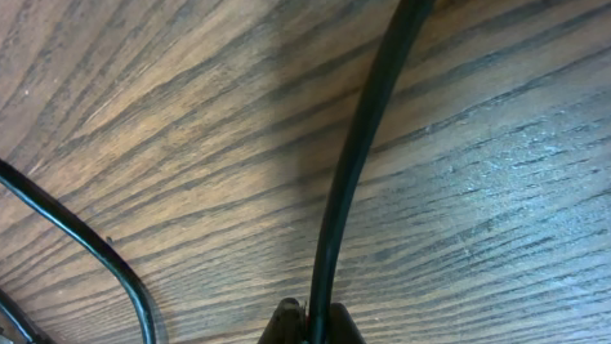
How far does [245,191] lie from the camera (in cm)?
11.5

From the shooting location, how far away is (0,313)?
223 millimetres

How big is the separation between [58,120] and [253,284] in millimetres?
76

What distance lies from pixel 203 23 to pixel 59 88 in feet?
0.167

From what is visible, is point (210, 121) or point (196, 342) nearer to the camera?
point (210, 121)

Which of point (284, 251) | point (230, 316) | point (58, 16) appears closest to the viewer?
point (58, 16)

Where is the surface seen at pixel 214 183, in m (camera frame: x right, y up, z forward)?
(-0.025, -0.003, 0.117)

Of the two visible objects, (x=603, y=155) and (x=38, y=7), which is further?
(x=38, y=7)

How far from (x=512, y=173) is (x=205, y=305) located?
118 mm

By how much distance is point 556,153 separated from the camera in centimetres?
8.1

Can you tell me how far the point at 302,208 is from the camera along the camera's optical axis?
0.112 metres

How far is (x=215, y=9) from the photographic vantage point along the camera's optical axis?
86mm

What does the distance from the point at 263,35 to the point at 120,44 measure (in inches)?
1.44

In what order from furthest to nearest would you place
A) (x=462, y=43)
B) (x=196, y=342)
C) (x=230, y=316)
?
(x=196, y=342) → (x=230, y=316) → (x=462, y=43)

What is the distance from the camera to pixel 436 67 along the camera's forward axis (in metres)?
0.079

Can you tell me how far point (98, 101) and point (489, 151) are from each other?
0.097 meters

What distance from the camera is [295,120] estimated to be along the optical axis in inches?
3.77

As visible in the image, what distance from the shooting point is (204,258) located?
0.139 m

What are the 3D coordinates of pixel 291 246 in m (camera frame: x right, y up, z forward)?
(-0.004, -0.022, 0.122)

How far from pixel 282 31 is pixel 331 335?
5.9cm

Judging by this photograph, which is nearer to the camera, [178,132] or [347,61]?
[347,61]

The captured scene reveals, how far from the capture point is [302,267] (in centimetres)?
12.7

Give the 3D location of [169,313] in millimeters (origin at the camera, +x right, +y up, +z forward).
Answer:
(-54, -57, 170)
